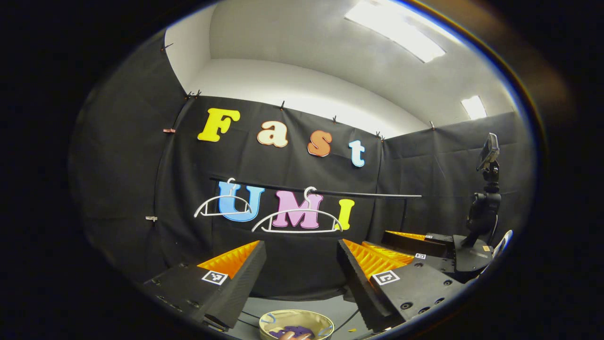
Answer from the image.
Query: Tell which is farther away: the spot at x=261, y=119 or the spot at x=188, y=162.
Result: the spot at x=261, y=119
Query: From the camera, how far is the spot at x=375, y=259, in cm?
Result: 9.1 cm
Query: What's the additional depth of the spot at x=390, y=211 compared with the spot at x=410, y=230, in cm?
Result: 29.4 cm
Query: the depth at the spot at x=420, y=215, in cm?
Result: 74.5 cm
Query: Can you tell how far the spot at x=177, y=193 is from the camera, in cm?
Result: 74.4 cm
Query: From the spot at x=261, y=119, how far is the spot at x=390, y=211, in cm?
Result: 132.1 cm
